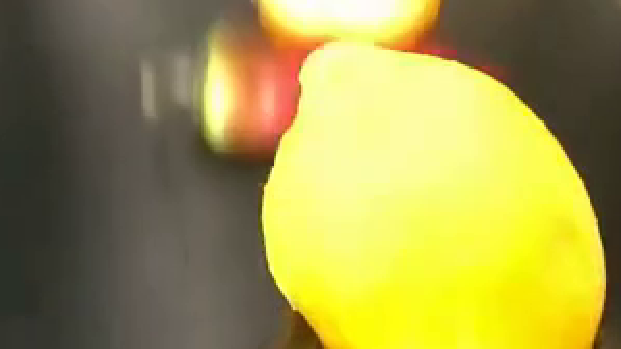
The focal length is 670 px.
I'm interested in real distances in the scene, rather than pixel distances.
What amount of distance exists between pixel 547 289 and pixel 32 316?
0.196 m

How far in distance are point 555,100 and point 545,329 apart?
246 mm

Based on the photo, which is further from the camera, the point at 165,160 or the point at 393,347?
the point at 165,160

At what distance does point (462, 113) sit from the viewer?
0.333 ft

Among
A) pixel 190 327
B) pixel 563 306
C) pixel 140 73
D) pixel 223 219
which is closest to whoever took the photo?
pixel 563 306

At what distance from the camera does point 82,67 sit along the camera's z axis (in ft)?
0.969

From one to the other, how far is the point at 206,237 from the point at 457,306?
17.7 centimetres

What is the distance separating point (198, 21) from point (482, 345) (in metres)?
0.253

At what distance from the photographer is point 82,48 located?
0.986 feet

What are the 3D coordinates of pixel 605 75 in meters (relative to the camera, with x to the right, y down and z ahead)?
(0.149, -0.050, 0.329)

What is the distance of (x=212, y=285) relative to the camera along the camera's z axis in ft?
0.820

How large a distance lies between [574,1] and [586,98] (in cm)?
6.6

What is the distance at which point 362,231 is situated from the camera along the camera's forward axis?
98 mm

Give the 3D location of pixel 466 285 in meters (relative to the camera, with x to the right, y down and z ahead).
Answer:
(0.022, 0.016, 0.093)

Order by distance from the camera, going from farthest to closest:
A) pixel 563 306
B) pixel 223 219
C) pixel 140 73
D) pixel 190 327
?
1. pixel 140 73
2. pixel 223 219
3. pixel 190 327
4. pixel 563 306

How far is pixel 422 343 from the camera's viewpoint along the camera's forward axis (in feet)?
0.307

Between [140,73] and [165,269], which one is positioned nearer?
[165,269]

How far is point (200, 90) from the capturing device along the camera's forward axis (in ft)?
0.865

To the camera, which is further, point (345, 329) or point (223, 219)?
point (223, 219)

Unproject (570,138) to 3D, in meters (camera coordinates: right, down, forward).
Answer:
(0.121, -0.017, 0.304)

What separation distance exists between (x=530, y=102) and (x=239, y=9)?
14.2cm

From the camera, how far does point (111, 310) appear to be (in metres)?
0.242

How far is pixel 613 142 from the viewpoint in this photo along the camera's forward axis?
1.007ft
